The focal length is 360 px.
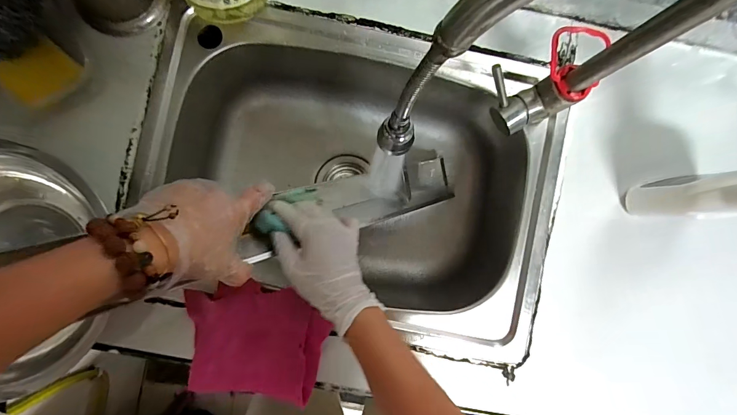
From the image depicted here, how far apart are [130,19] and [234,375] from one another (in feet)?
1.523

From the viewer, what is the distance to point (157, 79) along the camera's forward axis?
447mm

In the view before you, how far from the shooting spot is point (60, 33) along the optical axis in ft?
1.377

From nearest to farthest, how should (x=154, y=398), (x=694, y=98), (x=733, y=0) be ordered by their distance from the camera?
(x=733, y=0), (x=694, y=98), (x=154, y=398)

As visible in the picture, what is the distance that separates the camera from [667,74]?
55.0 cm

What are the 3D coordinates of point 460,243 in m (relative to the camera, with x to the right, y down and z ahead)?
(0.148, 0.058, 0.589)

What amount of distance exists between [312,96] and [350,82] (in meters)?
0.067

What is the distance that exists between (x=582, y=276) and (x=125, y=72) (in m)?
0.945

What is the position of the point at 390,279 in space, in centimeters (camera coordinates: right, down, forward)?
(3.7, 11.9, 60.5)

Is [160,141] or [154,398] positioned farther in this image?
[154,398]

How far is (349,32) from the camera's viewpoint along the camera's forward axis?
455 millimetres

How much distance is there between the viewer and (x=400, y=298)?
591 mm

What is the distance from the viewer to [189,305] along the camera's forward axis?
43.7cm

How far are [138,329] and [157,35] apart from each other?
742mm

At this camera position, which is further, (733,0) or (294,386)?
(294,386)

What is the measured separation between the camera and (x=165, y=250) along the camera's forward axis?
0.953 feet

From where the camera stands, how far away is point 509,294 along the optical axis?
486mm

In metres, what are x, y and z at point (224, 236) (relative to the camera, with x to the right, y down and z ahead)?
(-0.134, 0.027, 0.335)

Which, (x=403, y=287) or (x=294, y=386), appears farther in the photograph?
(x=403, y=287)

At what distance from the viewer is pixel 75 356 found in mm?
384

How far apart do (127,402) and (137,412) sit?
5.8 cm

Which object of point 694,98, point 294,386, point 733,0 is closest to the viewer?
point 733,0

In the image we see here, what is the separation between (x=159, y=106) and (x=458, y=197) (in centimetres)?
45.4
